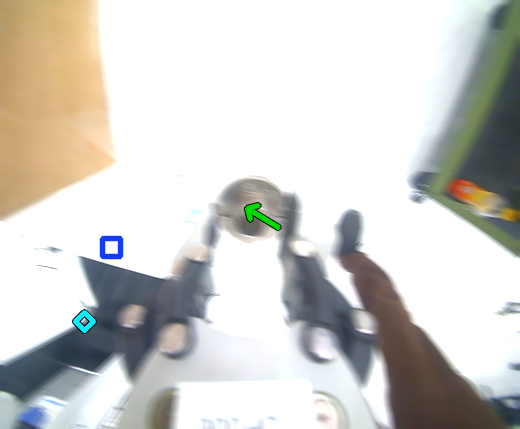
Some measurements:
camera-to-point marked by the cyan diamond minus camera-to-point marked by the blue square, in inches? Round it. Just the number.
15
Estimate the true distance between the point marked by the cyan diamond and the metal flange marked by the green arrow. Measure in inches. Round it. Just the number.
29
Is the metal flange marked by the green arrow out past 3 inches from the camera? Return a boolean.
True
